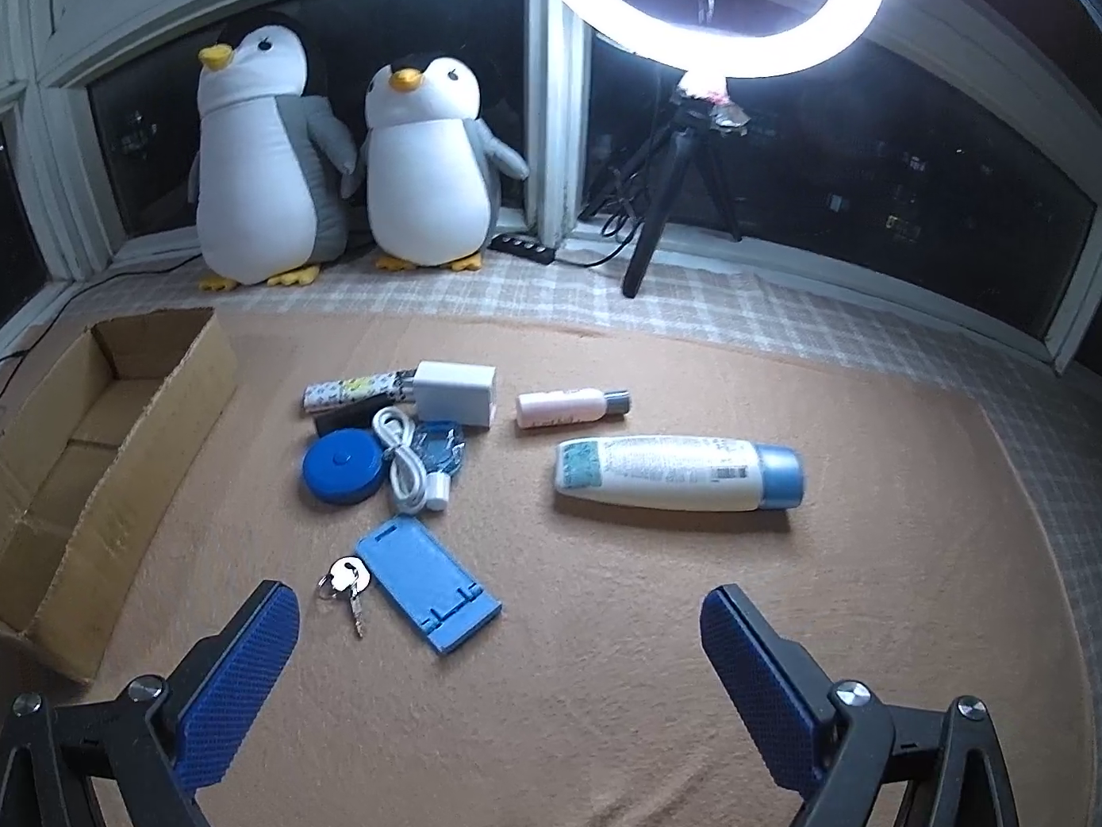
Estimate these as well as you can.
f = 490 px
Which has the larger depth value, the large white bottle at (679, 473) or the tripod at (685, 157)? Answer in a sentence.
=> The tripod lies farther out.
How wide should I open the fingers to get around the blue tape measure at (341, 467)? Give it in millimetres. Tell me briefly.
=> Approximately 52 millimetres.
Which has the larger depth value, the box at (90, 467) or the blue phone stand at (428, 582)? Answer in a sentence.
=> The box is deeper.
